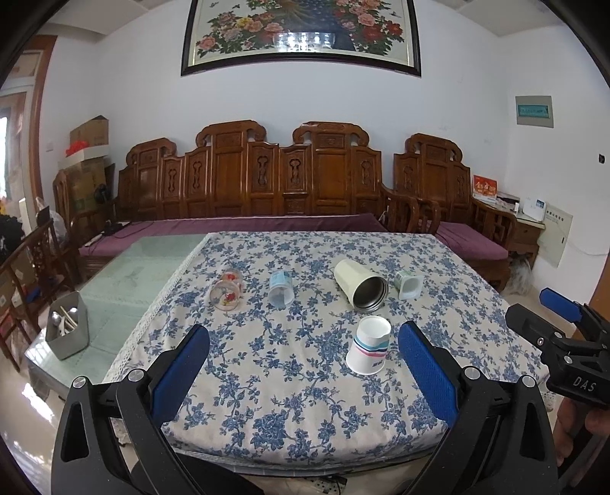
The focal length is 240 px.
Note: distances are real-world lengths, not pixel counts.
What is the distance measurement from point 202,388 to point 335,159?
151.4cm

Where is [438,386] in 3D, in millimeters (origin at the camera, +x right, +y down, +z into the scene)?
(51, 49, 69)

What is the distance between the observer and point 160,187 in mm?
1504

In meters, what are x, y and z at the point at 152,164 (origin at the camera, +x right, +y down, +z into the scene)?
(-1.192, -0.742, 1.452)

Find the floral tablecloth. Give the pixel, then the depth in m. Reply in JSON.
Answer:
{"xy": [289, 381], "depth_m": 0.345}

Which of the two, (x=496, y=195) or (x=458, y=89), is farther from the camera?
(x=496, y=195)

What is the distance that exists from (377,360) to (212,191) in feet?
5.07

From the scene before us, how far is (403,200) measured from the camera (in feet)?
3.65

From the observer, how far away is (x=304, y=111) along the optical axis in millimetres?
1394

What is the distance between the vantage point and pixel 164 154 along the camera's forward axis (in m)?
1.45

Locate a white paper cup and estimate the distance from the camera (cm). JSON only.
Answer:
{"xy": [368, 350], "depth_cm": 33.4}

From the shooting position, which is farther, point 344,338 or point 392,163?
point 392,163

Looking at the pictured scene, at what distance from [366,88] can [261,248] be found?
1.41 m

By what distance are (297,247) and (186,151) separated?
1.34 metres

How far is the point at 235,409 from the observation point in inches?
11.36

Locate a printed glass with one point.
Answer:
[225, 291]

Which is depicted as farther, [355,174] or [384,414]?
[355,174]

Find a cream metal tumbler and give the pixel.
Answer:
[360, 286]

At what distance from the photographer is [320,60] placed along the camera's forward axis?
1.22 m

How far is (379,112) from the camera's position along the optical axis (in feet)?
4.53

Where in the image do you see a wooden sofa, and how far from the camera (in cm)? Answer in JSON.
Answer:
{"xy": [267, 179], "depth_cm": 151.2}

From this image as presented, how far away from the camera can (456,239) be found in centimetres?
115.7

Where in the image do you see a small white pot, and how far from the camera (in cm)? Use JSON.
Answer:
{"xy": [407, 285], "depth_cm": 53.4}
